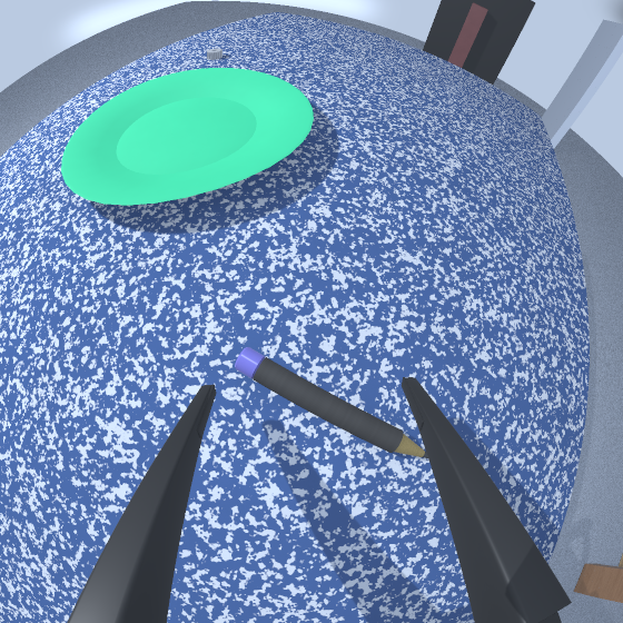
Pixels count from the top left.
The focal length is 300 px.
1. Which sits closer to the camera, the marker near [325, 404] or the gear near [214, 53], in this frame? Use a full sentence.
Of the gear near [214, 53] and the marker near [325, 404], the one nearer the lens is the marker.
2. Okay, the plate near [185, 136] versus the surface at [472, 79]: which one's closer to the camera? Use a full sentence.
Looking at the plate near [185, 136] and the surface at [472, 79], what sits nearer the lens is the plate near [185, 136].
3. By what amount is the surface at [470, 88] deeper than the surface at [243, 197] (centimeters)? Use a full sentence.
From the viewpoint, the surface at [470, 88] is farther than the surface at [243, 197] by approximately 20.6 centimetres.
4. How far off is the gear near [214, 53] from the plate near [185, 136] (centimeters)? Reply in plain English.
Straight-line distance, the plate near [185, 136] to the gear near [214, 53]: 23.5 centimetres.
